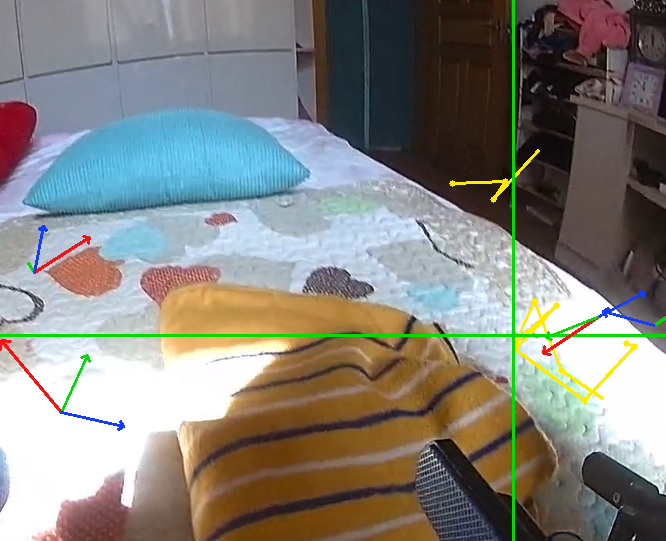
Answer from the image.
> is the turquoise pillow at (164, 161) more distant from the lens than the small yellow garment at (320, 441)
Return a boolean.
True
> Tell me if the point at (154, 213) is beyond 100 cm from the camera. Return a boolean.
False
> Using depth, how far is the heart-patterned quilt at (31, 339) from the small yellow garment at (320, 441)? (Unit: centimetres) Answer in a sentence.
From the heart-patterned quilt at (31, 339) to the small yellow garment at (320, 441) it is 32.6 cm.
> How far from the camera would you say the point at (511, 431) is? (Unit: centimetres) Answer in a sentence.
The point at (511, 431) appears at a camera distance of 25.2 cm.
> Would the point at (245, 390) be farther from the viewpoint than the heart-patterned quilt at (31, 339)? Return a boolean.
False
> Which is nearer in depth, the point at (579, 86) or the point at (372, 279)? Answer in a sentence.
Of the point at (579, 86) and the point at (372, 279), the shallower in depth is the point at (372, 279).
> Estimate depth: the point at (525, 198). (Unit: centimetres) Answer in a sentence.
The z-distance from the camera to the point at (525, 198) is 241.9 cm.
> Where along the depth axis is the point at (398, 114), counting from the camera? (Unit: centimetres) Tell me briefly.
The depth of the point at (398, 114) is 349.0 cm.
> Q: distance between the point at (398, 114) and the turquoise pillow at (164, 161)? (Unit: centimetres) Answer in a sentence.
Taking depth into account, the point at (398, 114) and the turquoise pillow at (164, 161) are 309.2 cm apart.
